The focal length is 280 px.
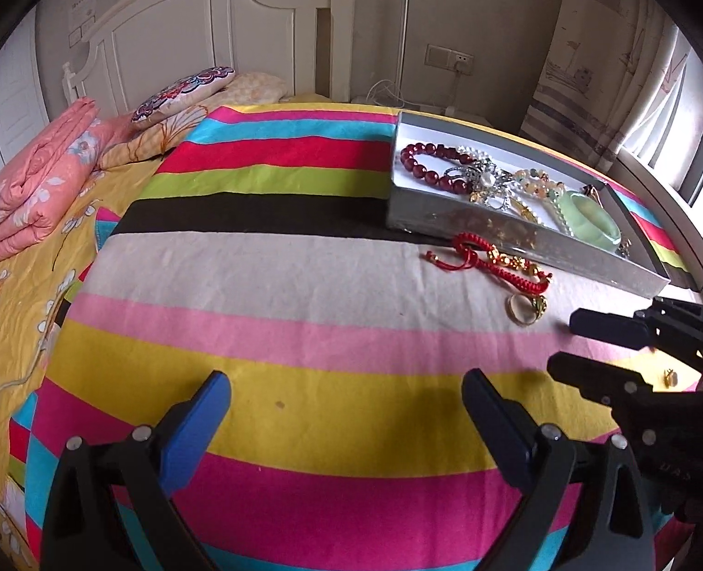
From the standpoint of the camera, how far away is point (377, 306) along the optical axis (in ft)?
0.47

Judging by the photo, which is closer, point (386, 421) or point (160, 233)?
point (386, 421)

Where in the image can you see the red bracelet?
[500, 268]

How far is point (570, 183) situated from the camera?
0.839 feet

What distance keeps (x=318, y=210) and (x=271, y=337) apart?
9.8 cm

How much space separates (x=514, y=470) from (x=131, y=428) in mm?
156

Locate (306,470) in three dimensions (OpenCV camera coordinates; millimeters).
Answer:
(-17, 72, 92)

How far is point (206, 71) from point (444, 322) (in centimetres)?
100.4

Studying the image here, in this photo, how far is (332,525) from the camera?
0.08m

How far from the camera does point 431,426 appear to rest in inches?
4.15

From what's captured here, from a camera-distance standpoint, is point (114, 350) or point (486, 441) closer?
point (486, 441)

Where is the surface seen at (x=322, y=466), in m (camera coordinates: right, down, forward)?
(-0.011, 0.070, 0.094)

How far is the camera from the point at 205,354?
0.12m

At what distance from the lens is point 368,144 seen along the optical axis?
0.26m

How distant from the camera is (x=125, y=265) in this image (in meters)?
0.15

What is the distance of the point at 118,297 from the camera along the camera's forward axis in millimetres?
135

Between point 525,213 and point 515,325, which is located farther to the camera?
point 525,213

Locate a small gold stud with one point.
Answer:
[670, 378]

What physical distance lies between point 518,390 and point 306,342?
0.350ft
